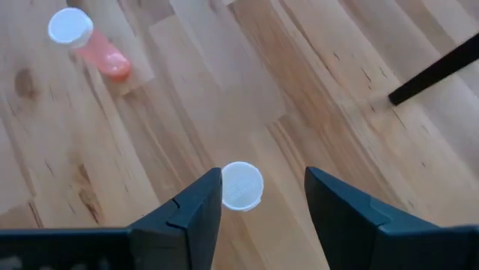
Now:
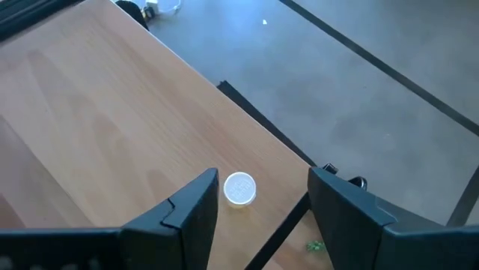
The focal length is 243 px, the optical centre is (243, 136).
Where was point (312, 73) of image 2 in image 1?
out of view
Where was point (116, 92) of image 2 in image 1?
out of view
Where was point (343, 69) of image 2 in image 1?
out of view
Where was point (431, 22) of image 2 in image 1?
out of view
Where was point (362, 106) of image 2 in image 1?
out of view
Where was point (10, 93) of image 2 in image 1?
out of view
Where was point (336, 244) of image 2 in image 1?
on the gripper
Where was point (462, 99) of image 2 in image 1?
out of view
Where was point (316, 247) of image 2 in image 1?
out of view
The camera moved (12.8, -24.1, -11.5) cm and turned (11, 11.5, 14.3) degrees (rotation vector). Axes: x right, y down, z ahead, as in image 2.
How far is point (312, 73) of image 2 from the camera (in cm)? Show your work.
Same point in image 1: out of view, so can't triangulate
Estimated depth ≈ 155.8 cm
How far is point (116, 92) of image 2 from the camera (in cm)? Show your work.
Same point in image 1: out of view, so can't triangulate
Estimated depth ≈ 28.4 cm
